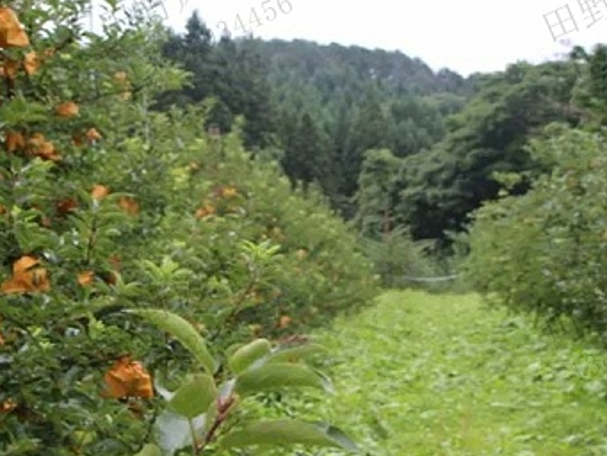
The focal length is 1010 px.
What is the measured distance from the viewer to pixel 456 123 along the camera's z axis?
127ft

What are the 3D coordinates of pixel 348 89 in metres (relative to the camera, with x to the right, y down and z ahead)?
(2.81, -8.76, 64.60)

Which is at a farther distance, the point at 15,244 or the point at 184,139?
the point at 184,139

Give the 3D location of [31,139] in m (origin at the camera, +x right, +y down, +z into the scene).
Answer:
(-0.67, -0.22, 2.46)

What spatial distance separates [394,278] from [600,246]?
21038mm

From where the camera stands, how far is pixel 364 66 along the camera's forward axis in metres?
74.6

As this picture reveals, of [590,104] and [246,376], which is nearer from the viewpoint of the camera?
[246,376]

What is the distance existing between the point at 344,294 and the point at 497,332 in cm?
245

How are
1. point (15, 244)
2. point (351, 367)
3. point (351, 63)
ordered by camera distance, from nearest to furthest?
point (15, 244) → point (351, 367) → point (351, 63)

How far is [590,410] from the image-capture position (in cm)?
661

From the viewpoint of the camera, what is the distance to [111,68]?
10.8 ft

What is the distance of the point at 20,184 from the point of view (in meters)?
2.02

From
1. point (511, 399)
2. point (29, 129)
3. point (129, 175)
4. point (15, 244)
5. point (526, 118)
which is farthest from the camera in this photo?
point (526, 118)

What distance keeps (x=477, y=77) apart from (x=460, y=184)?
18.6 feet

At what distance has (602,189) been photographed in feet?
27.1

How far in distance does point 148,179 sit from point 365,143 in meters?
41.3

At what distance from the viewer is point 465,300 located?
70.2 feet

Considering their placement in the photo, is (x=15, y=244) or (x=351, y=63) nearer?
(x=15, y=244)

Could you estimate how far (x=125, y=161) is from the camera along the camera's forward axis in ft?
12.0

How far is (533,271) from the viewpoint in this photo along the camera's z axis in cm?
1045

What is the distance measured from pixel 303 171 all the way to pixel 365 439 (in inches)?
1298

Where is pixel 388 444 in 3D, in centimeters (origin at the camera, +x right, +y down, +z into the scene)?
(54, 136, 633)

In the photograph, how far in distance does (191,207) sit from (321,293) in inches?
260
